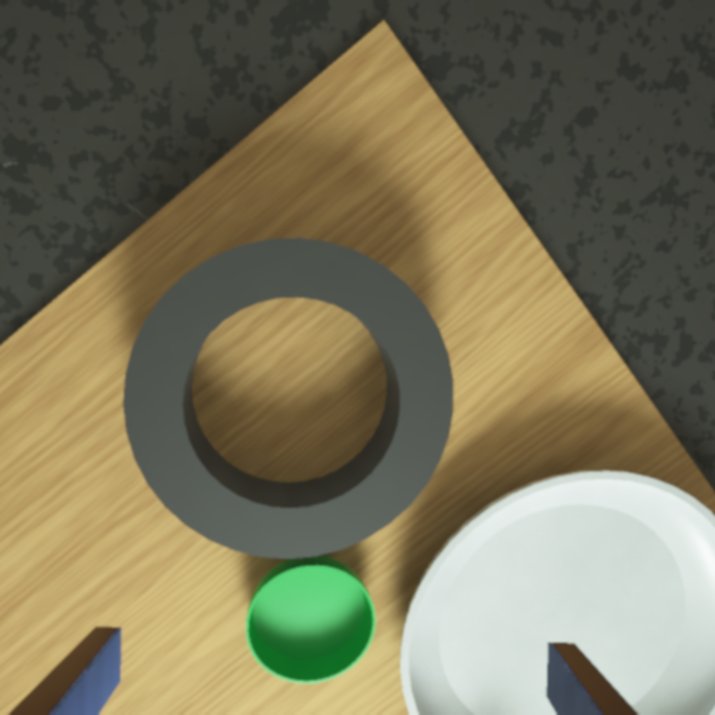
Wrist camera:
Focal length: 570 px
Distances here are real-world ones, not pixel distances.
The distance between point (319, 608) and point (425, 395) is 10.4 cm.
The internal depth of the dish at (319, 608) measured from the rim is 1.1 cm.
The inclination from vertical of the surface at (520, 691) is 90°.
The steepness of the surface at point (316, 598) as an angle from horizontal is 0°.
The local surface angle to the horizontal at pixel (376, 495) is 0°.
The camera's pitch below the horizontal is 77°.
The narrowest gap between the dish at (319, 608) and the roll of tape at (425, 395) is 0.9 cm.
